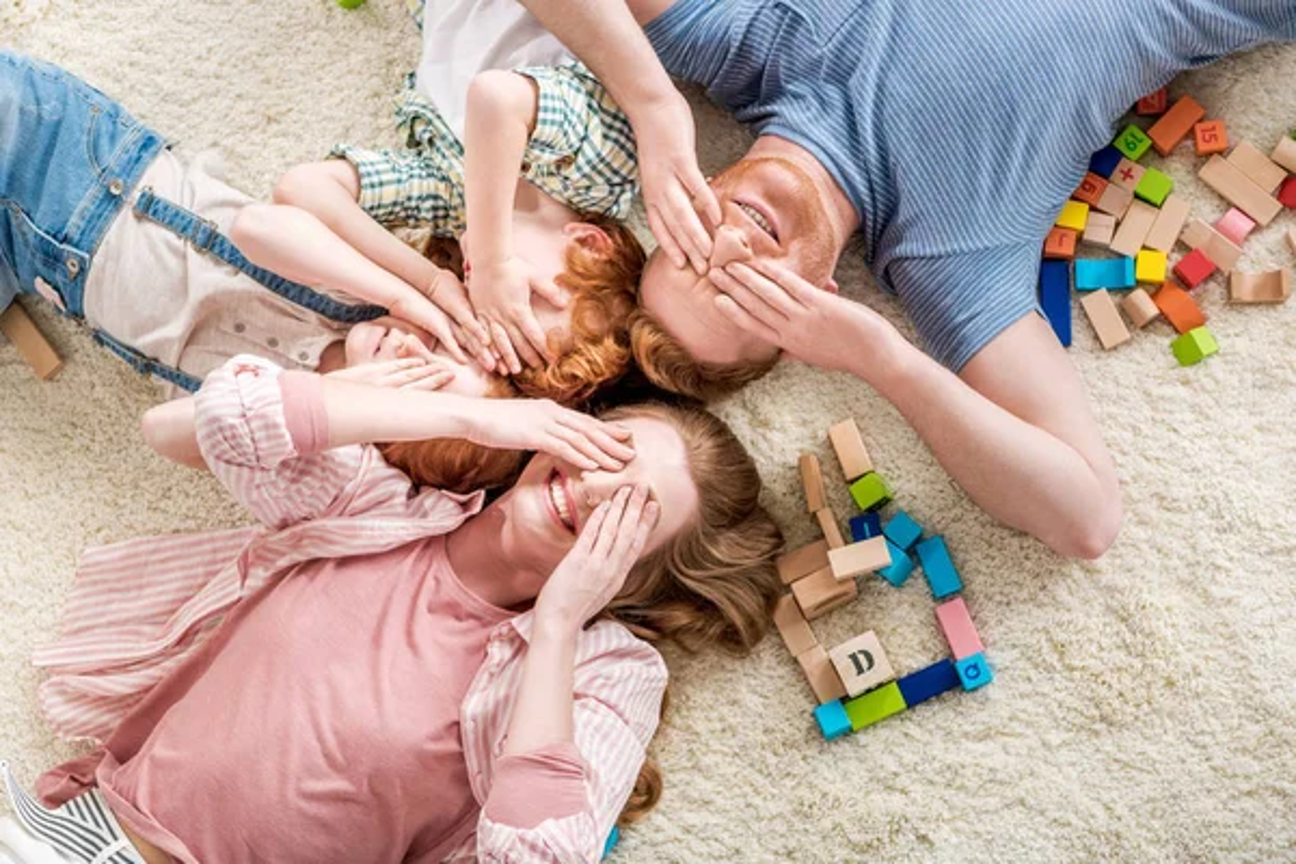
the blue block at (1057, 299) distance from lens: 4 ft.
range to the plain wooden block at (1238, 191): 4 ft.
